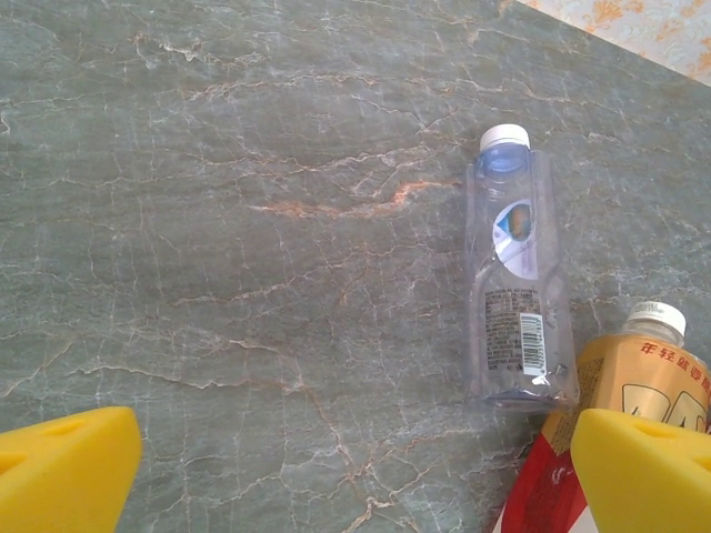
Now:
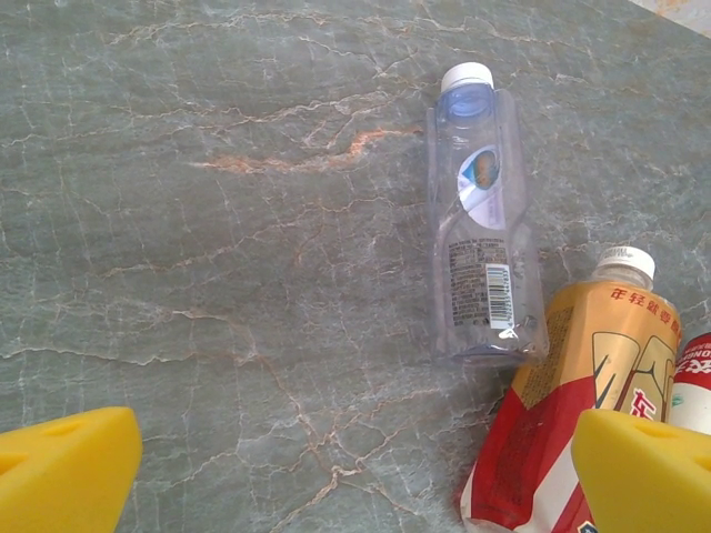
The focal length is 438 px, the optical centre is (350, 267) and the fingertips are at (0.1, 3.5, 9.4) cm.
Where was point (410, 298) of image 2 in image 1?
[446, 341]
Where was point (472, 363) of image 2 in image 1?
[503, 407]
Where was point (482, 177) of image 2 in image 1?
[518, 231]
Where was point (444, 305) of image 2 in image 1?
[479, 349]
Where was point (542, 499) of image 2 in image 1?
out of view
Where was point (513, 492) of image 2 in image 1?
out of view
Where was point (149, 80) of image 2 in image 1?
[219, 132]
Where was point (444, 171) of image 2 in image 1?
[481, 222]
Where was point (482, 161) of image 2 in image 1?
[518, 216]
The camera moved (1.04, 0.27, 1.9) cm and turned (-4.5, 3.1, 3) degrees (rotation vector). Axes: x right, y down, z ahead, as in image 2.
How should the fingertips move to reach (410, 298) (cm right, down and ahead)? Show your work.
Match in image 1: (446, 341)
Lens distortion: small
Corrected for the turn = (446, 341) rotated by (4.5, -3.1, -3) degrees = (423, 301)
Disparity in x = 423 - 410 = 13 px
Pixels from centre = 423 - 350 = 73 px
Depth = (focal length * move right - pixels from centre * move ahead) / disparity = (438 * 1.04 - 73 * 1.9) / 13 = (455.52 - 138.7) / 13 = 316.82 / 13 = 24.4 cm
Right of the camera = (x - centre x) * depth / focal length = (410 - 350) * 24.4 / 438 = 3.3 cm
Down from the camera = (y - centre y) * depth / focal length = (298 - 267) * 24.4 / 438 = 1.7 cm
From the fingertips = (right, down, depth) - fingertips = (3.3, 1.7, 24.4) - (0.1, 3.5, 9.4) = (3.2, -1.8, 15.0) cm
Between the fingers? no
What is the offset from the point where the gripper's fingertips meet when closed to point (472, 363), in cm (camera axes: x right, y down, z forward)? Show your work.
Match in image 1: (503, 407)
Lens distortion: small
Corrected for the turn = (503, 407) rotated by (4.5, -3.1, -3) degrees = (480, 361)
Disparity in x = 480 - 472 = 8 px, too small to triangulate
Depth by eye: about 22.6 cm
Right of the camera = (x - centre x) * depth / focal length = (472 - 350) * 22.6 / 438 = 6.3 cm
Down from the camera = (y - centre y) * depth / focal length = (363 - 267) * 22.6 / 438 = 5.0 cm
From the fingertips = (right, down, depth) - fingertips = (6.3, 5.0, 22.6) - (0.1, 3.5, 9.4) = (6.2, 1.5, 13.2) cm
Between the fingers? no
